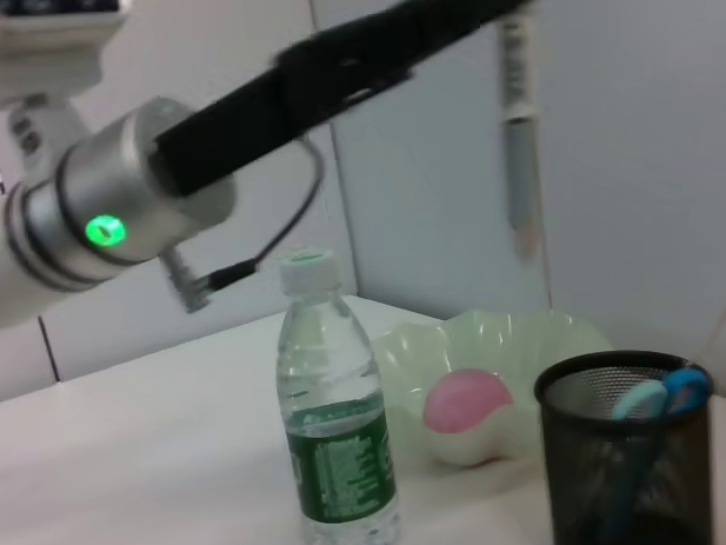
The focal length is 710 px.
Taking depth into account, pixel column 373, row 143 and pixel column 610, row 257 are 37.5 cm apart.
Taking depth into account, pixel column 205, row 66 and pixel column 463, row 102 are 34.0 cm apart.
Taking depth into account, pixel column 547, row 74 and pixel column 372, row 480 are 38.2 cm apart.
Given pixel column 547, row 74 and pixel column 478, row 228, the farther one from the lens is pixel column 478, row 228.
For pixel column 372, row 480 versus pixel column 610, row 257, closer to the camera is pixel column 372, row 480.
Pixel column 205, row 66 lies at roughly 87.0 cm from the camera.
